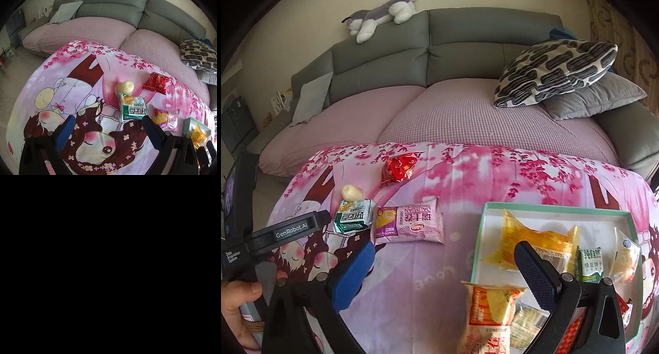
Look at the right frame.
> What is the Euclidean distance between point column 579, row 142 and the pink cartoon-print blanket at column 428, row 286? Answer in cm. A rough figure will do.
about 45 cm
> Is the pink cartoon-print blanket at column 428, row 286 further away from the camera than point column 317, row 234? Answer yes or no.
no
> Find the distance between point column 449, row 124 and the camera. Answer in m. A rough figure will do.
about 0.40 m
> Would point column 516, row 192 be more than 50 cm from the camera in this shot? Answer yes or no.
no
